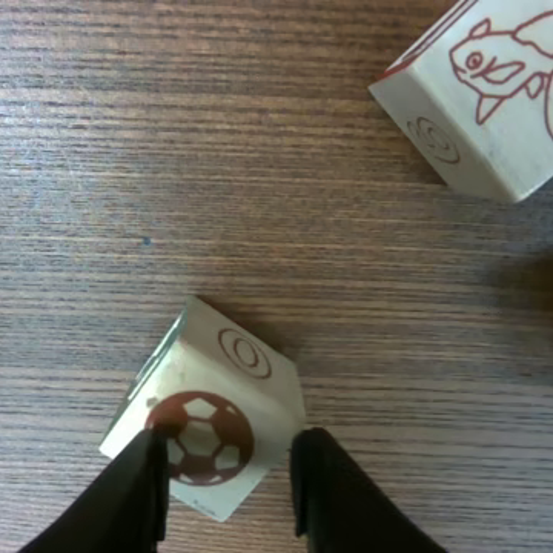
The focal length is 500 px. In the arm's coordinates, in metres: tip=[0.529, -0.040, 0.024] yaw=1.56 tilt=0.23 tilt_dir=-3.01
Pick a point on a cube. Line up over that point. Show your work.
Cube: at (524, 74)
Spot straight below the gripper: (234, 449)
Offset right in the image ≈ 0.046 m
Offset up in the image ≈ 0.069 m
Image right, in the arm's axes = (cos(yaw), sin(yaw)) = (cos(1.56), sin(1.56)) = (0.011, 1.000)
Image up, in the arm's axes = (-sin(yaw), cos(yaw)) = (-1.000, 0.011)
Move = offset right × image right + offset up × image up = 0.046 × (0.011, 1.000) + 0.069 × (-1.000, 0.011) = (-0.068, 0.047) m
New position = tip + move = (0.529, -0.040) + (-0.068, 0.047) = (0.461, 0.007) m
Length of the move = √((-0.068)² + 0.047²) = 0.083 m
Lined up before moving (within 0.02 m)? 0.083 ≥ 0.02, so no
